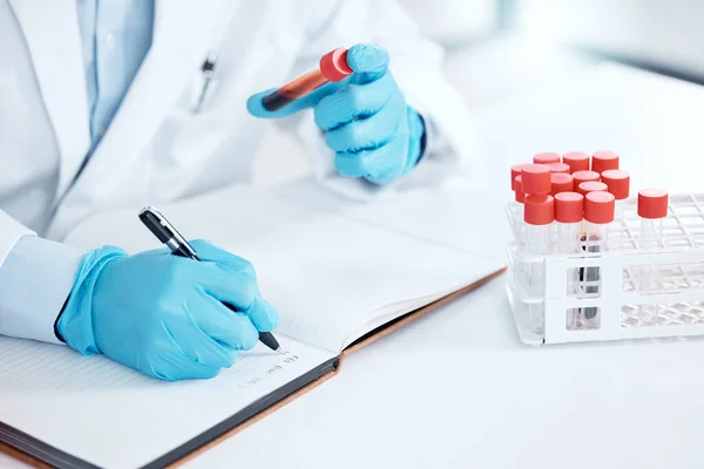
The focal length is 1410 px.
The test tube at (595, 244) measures 0.6 inches across.
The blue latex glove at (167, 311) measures 3.3 inches across.
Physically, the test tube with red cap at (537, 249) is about 3.6 inches in length.
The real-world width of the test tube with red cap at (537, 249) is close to 0.6 inches.
